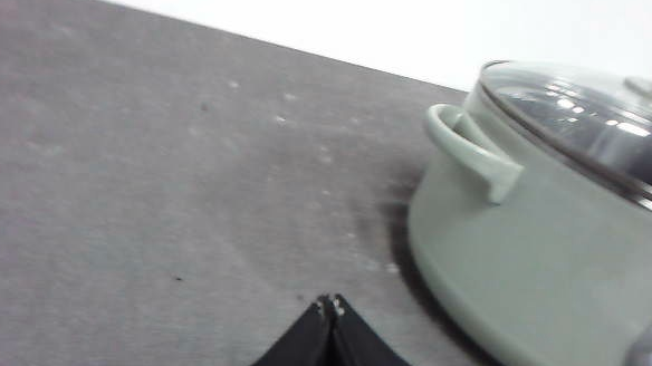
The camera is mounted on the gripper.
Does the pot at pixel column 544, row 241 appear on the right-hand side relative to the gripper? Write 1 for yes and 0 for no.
1
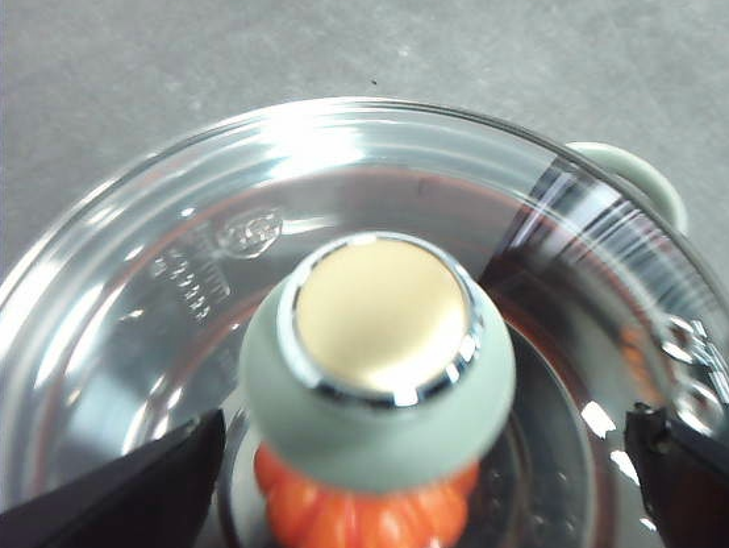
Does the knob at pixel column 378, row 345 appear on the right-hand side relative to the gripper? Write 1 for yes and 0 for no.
0
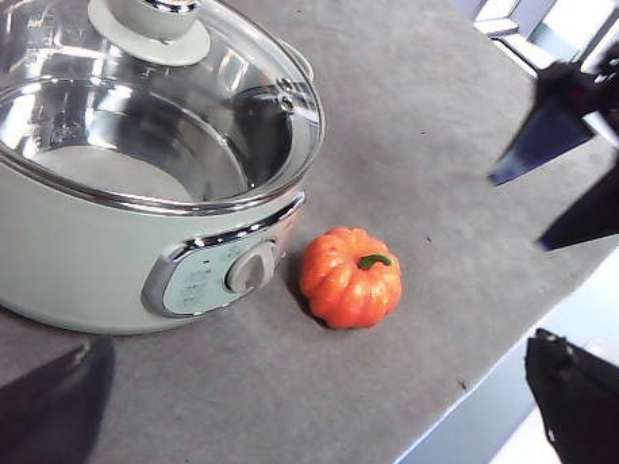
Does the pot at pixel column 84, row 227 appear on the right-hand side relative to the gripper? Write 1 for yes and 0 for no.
0
